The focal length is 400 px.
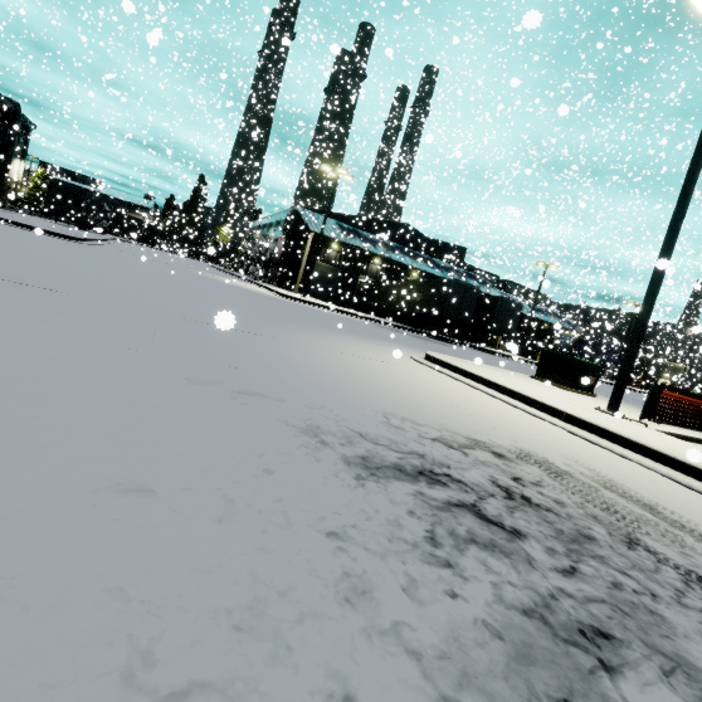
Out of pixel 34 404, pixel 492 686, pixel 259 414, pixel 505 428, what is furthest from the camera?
pixel 505 428

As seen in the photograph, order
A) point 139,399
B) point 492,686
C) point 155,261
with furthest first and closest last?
point 155,261, point 139,399, point 492,686

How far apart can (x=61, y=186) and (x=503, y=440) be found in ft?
148

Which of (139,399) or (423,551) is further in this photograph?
(139,399)

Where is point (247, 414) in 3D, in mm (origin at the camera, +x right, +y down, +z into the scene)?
(-832, 510, 3327)

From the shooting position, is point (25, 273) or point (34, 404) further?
point (25, 273)

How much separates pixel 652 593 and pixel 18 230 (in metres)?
23.3

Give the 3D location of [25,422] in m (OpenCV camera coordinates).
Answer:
(-1.79, 0.39, 2.32)

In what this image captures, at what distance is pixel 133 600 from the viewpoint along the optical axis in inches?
54.4

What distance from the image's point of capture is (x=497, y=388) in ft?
28.9

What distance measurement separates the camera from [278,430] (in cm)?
318

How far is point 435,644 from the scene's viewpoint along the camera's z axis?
153 centimetres

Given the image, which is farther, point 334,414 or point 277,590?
point 334,414

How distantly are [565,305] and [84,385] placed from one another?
72668 mm

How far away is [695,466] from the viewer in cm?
543

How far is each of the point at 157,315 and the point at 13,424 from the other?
489 centimetres

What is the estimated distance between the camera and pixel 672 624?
2.06m

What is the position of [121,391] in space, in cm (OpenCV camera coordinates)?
(-172, 30, 312)

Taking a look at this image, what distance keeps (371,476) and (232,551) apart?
4.21 feet

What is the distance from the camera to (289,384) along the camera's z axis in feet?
15.3

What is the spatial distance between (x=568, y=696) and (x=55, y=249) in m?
17.0

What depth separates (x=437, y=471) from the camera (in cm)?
327

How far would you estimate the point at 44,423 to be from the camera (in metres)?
2.34
